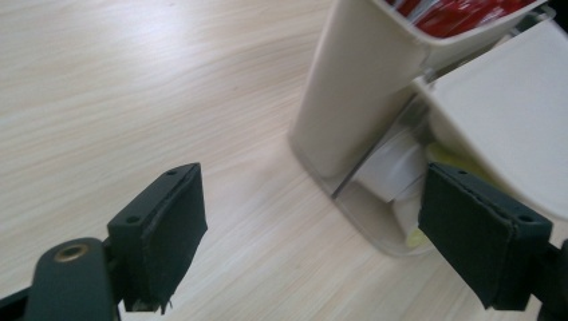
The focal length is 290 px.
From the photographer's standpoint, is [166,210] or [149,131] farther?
[149,131]

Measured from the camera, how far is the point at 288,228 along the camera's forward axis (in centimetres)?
20.6

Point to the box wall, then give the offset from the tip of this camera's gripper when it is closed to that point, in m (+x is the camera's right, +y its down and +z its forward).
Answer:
(355,86), offset (0.030, -0.048, 0.046)

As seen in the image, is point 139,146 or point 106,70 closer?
point 139,146

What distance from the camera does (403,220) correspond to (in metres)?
0.20

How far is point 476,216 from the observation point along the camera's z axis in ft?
0.21

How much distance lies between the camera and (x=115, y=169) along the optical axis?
0.657ft

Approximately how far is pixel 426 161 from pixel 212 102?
0.17 metres

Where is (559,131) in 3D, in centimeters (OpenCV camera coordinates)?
(13.8, -1.5, 14.5)

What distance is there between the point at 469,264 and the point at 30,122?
26.8 cm

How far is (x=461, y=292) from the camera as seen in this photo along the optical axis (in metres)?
0.21

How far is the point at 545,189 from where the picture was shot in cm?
12.4

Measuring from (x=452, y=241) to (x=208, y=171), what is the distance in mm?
174

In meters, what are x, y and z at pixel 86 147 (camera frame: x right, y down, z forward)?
(-0.140, -0.009, 0.204)

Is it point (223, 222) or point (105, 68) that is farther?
point (105, 68)

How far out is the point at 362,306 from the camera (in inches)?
7.47

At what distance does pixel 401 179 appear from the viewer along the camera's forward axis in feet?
0.59

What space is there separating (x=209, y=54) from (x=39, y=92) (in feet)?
0.46
